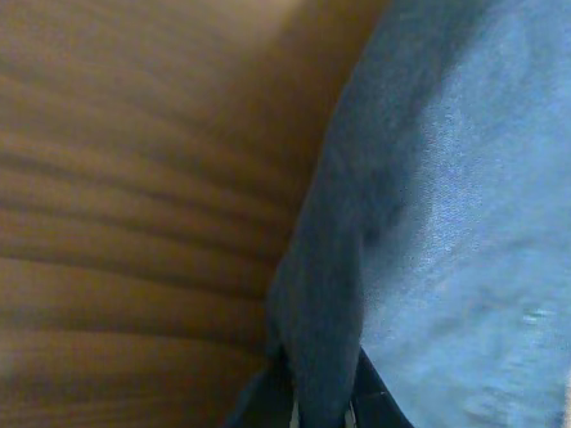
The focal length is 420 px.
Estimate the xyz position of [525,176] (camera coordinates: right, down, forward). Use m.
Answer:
(0.128, -0.020, 0.212)

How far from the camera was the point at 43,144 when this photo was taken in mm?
110

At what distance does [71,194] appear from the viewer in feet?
0.38

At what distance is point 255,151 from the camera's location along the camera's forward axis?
0.462ft

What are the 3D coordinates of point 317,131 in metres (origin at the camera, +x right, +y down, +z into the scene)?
(0.012, -0.030, 0.153)

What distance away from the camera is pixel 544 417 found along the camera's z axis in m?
0.27

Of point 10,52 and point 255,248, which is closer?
point 10,52

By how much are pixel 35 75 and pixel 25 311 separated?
6.0 centimetres

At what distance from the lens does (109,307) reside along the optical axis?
0.12m

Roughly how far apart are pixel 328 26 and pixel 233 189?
0.07 meters

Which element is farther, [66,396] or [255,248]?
[255,248]

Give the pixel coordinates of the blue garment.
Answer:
(498, 198)

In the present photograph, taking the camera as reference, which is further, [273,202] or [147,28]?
[273,202]

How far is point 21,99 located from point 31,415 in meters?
0.08

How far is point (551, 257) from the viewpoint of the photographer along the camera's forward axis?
25.0 centimetres

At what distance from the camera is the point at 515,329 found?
0.24 metres

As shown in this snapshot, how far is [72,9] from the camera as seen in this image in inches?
4.31

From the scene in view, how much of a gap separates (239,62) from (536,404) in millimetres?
280
